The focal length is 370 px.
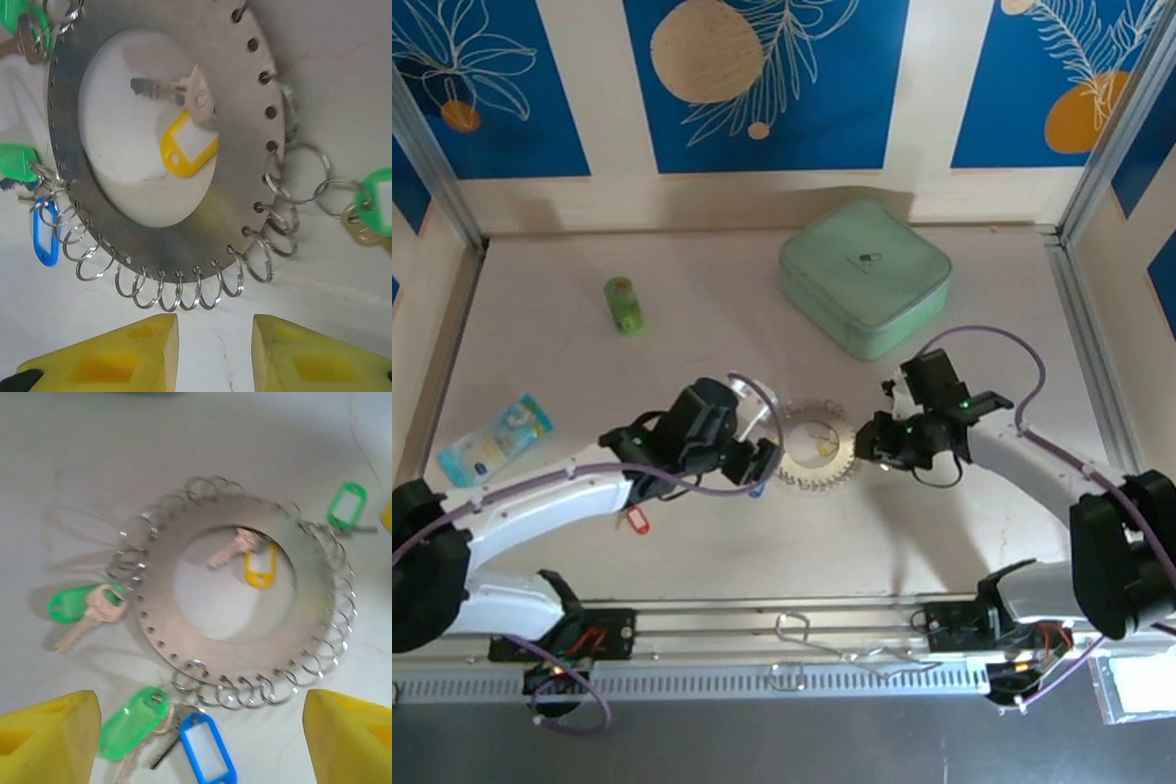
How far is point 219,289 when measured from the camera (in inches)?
6.28

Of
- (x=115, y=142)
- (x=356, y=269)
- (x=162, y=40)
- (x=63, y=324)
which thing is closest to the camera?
(x=356, y=269)

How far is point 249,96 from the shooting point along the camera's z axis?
0.128 metres

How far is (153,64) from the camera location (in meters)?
0.154

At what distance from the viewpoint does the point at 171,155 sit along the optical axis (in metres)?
0.159

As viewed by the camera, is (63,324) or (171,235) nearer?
(171,235)

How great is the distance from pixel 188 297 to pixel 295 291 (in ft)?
0.181

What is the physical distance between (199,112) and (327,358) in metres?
0.103

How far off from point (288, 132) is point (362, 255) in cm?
4.9

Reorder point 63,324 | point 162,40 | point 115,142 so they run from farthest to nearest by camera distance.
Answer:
1. point 63,324
2. point 115,142
3. point 162,40

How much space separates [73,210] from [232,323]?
0.109 metres

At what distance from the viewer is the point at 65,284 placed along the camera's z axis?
0.233 m

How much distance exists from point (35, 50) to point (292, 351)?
19.3 cm

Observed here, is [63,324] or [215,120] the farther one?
[63,324]

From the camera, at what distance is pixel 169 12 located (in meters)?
0.144

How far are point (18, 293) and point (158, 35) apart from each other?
22.0cm

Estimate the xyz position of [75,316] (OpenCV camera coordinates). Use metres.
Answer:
(-0.077, 0.078, 0.236)

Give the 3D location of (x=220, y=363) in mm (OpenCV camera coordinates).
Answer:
(12, 80, 171)

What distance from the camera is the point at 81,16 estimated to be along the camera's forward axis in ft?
0.563

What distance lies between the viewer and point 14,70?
0.213m

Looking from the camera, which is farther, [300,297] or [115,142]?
[115,142]

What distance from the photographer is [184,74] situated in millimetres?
146

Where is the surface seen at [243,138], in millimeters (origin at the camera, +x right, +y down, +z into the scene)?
(17, -21, 133)
